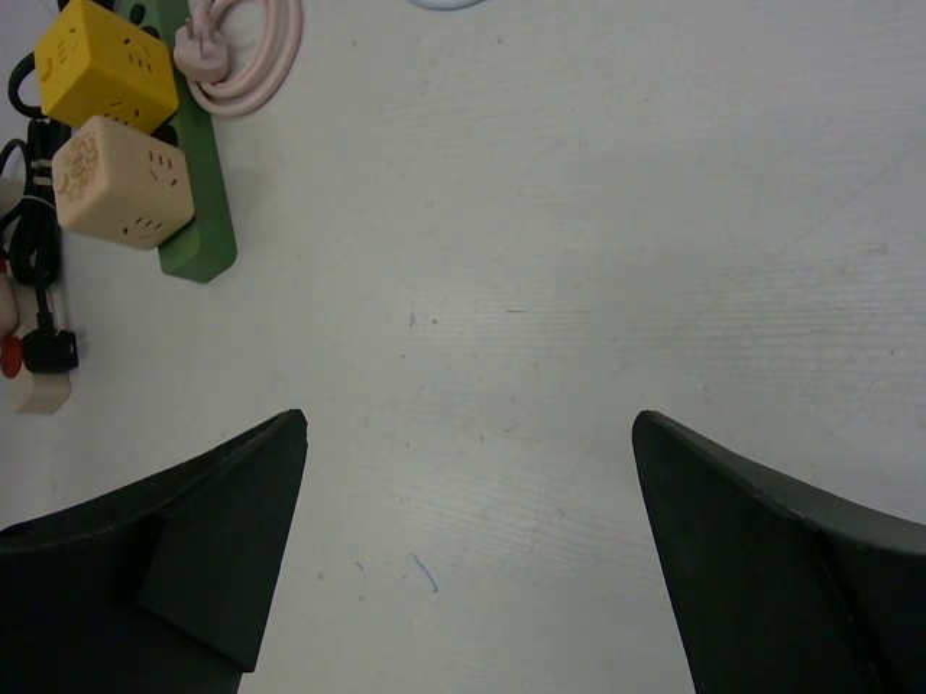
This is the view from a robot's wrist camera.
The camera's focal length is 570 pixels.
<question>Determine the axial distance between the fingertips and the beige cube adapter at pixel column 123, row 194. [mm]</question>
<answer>199 millimetres</answer>
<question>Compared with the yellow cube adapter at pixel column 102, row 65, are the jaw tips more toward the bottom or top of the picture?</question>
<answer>Bottom</answer>
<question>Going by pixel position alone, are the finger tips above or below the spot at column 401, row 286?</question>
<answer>Below</answer>
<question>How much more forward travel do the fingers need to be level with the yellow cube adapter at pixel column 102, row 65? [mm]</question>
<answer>276 millimetres</answer>
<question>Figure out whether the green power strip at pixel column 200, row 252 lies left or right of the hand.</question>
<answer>Left</answer>
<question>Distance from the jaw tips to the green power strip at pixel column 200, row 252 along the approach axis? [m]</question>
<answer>0.21 metres</answer>
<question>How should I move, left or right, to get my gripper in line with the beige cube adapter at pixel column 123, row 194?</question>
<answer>Left</answer>
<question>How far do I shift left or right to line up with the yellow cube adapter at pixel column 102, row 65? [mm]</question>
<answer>228 millimetres to the left</answer>
